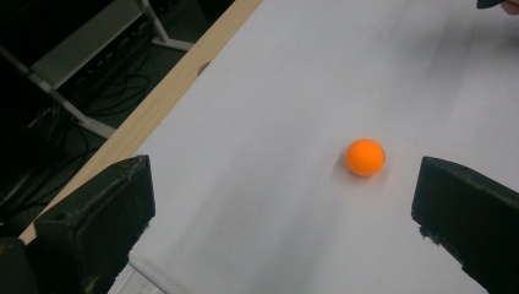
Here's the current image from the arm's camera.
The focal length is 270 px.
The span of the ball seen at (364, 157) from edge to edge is 42 mm.
